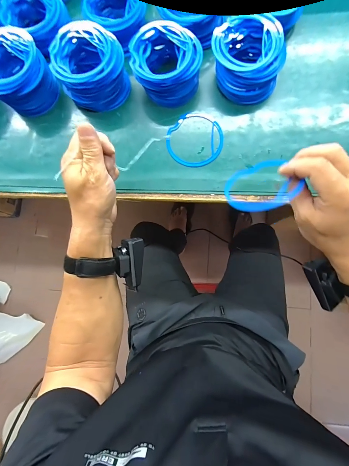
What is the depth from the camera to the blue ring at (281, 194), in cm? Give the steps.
Opposite edges: (231, 206), (304, 180)
Actual size across the view ≈ 9.9 cm
Size in pixels = √((304 − 231)² + (206 − 180)²) = 77 px
Focal length ≈ 220 px
Distance from the camera = focal length × actual size ÷ size in pixels = 220 × 9.9 ÷ 77 = 28.3 cm
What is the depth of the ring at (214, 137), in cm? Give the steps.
Opposite edges: (165, 140), (223, 140)
Actual size across the view ≈ 9.8 cm
Size in pixels = 223 − 165 = 58 px
Distance from the camera = focal length × actual size ÷ size in pixels = 220 × 9.8 ÷ 58 = 37.2 cm
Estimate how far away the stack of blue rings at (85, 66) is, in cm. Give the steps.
Opposite edges: (90, 20), (90, 111)
Actual size across the view ≈ 15.0 cm
Size in pixels = 111 − 20 = 91 px
Distance from the camera = focal length × actual size ÷ size in pixels = 220 × 15.0 ÷ 91 = 36.3 cm
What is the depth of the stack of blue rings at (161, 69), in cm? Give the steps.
Opposite edges: (165, 20), (165, 107)
Actual size across the view ≈ 14.2 cm
Size in pixels = 107 − 20 = 87 px
Distance from the camera = focal length × actual size ÷ size in pixels = 220 × 14.2 ÷ 87 = 35.9 cm
